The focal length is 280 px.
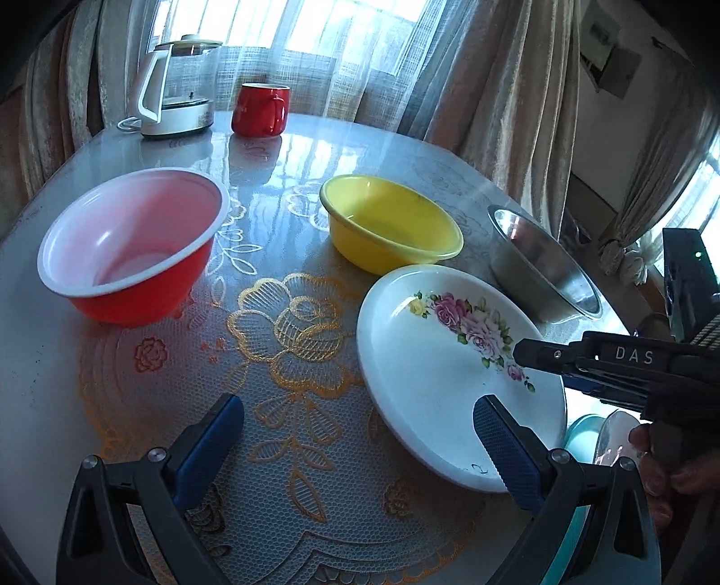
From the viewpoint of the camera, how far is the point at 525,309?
23.9 cm

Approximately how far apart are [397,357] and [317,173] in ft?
0.834

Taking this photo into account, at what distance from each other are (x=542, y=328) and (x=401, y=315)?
0.177 meters

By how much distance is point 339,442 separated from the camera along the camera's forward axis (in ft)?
0.391

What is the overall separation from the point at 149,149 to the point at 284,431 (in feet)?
1.366

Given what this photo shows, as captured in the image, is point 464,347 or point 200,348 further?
point 464,347

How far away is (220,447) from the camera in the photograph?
0.085 meters

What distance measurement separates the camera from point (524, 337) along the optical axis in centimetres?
18.4

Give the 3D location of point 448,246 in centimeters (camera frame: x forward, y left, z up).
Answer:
(19.9, -6.9, 5.1)

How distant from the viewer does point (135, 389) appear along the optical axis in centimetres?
9.9

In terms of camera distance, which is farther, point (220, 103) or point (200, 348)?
point (220, 103)

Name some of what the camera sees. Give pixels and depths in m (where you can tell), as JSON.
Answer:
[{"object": "yellow bowl", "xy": [389, 223], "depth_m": 0.248}, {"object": "steel bowl", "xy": [540, 266]}, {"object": "red mug", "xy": [261, 110], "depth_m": 0.303}, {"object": "glass kettle", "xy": [173, 86]}]

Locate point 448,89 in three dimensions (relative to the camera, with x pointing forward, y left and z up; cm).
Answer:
(68.9, -31.8, 78.5)

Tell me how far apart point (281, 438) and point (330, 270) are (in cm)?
11.9

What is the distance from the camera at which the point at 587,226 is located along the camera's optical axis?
1.544m

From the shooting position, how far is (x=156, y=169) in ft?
0.419

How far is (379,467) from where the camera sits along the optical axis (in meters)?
0.116

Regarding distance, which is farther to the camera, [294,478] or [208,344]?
[208,344]
